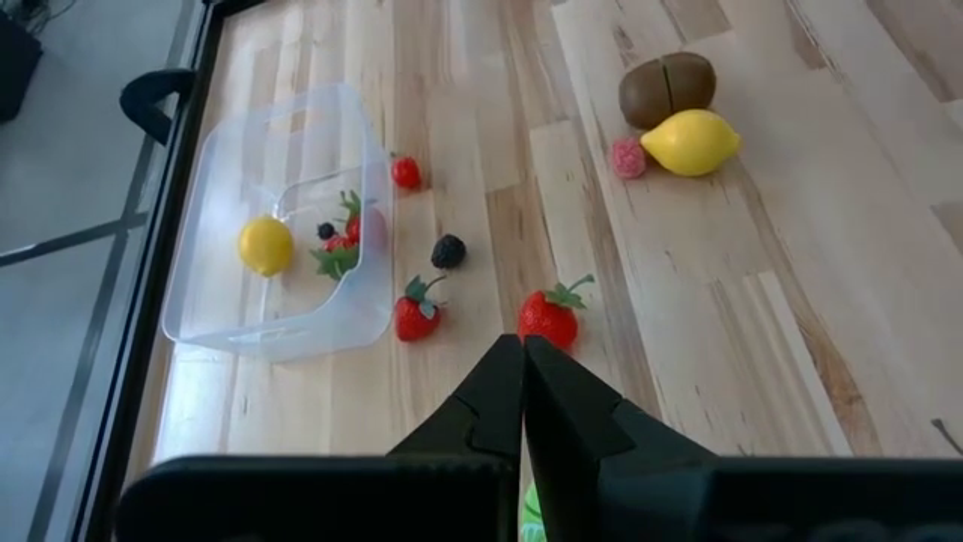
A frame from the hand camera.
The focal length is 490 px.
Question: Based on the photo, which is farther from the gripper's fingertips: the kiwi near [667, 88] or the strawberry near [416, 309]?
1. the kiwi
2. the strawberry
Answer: 1. the kiwi

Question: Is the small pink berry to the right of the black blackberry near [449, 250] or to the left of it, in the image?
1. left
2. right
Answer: 2. right

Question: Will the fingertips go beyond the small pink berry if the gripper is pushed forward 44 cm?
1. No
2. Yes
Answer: 2. Yes

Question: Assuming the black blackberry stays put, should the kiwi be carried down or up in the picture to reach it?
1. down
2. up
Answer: 1. down

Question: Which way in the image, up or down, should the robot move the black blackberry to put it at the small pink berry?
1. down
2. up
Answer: 2. up

